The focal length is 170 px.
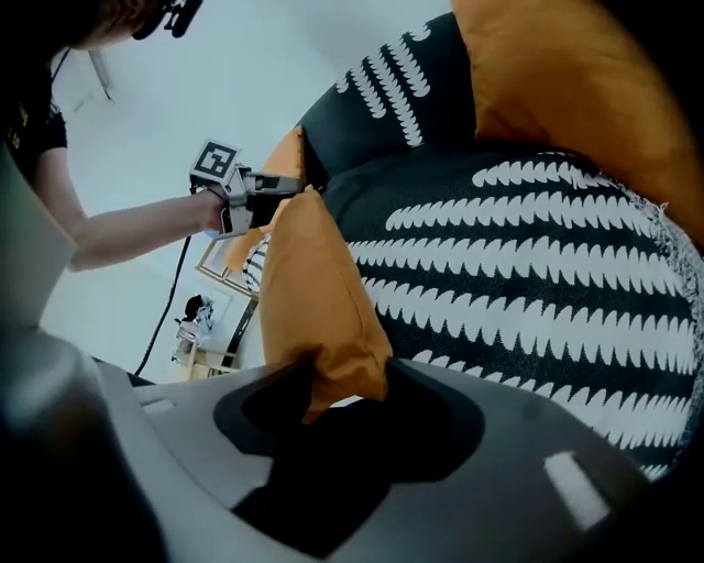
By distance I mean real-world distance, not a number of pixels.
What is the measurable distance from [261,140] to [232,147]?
0.829 meters

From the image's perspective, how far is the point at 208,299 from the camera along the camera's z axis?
1281mm

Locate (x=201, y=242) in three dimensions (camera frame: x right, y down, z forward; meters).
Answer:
(-1.333, -0.322, 1.154)

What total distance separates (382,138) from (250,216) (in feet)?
1.414

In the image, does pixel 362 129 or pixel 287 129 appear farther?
pixel 287 129

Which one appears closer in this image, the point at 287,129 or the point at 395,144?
the point at 395,144

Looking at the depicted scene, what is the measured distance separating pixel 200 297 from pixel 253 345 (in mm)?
706

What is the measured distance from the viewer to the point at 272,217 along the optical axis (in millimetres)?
304

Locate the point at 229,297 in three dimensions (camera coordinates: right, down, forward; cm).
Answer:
(-120.0, 18.0, 139.7)

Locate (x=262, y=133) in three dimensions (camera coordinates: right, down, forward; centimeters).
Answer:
(-47.9, -77.0, 64.7)

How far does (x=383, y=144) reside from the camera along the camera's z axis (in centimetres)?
41.6

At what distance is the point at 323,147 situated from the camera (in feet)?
1.741

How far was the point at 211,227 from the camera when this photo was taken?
22.3 cm

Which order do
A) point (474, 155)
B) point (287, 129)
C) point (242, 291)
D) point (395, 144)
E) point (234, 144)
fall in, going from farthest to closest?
point (242, 291) → point (234, 144) → point (287, 129) → point (395, 144) → point (474, 155)

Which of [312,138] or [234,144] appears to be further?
[234,144]

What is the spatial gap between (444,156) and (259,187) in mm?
356

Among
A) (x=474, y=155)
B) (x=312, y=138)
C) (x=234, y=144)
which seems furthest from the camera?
(x=234, y=144)

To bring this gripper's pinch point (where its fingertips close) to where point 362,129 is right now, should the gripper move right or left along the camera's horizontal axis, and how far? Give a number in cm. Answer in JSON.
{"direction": "right", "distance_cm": 3.6}

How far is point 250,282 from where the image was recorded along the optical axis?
0.829 meters

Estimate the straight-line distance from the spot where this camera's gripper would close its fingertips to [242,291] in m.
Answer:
1.416

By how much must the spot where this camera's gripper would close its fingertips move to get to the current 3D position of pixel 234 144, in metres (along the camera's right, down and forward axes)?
(-0.761, -0.928, 0.661)

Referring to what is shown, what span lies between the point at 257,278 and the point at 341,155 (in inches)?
25.62

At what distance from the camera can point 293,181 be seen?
270 mm

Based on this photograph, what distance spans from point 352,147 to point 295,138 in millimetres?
229

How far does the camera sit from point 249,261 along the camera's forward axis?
860 mm

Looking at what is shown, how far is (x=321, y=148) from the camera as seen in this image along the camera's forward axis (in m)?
0.541

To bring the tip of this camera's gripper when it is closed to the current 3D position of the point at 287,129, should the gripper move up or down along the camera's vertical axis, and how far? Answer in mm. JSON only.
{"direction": "up", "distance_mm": 756}
